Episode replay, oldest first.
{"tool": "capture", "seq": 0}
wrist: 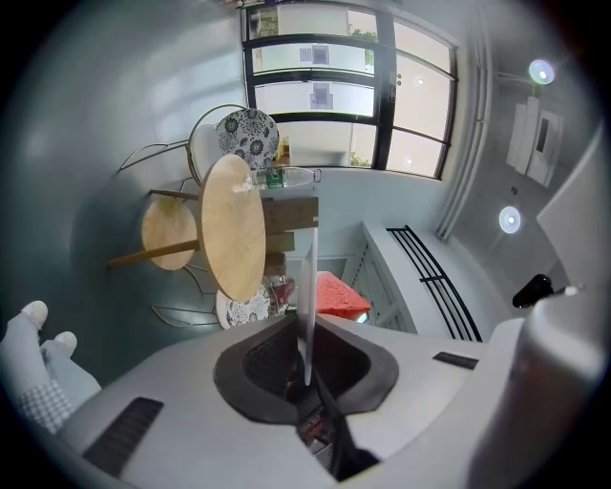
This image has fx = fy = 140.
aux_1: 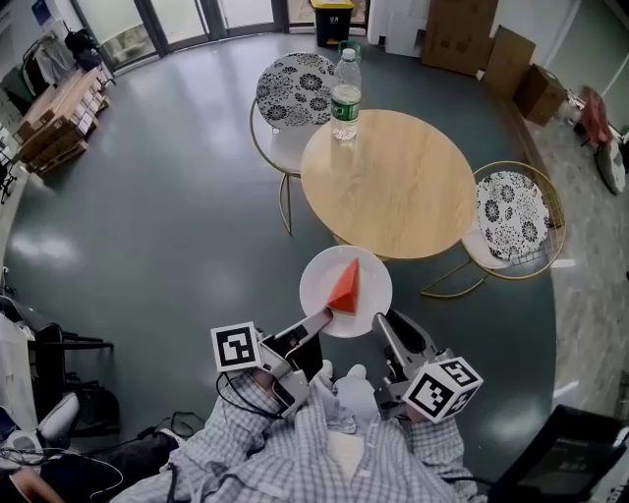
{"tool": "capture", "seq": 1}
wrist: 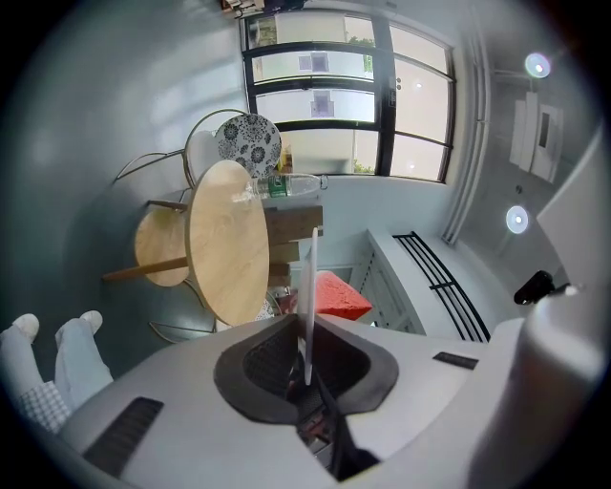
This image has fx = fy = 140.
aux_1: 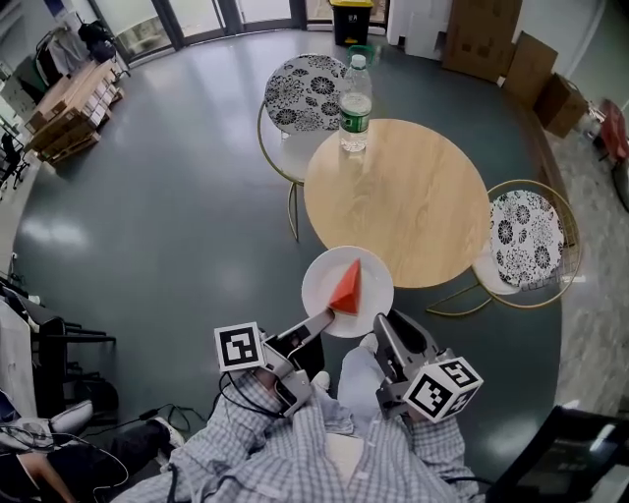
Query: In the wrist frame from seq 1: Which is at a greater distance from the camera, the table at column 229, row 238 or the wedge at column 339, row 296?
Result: The table is the more distant one.
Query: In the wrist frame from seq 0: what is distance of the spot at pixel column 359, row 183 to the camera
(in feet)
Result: It's 8.4 feet away.
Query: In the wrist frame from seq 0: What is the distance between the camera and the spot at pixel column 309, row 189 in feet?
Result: The spot at pixel column 309, row 189 sits about 8.6 feet away.
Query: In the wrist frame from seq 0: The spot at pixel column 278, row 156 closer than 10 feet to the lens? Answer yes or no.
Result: Yes.
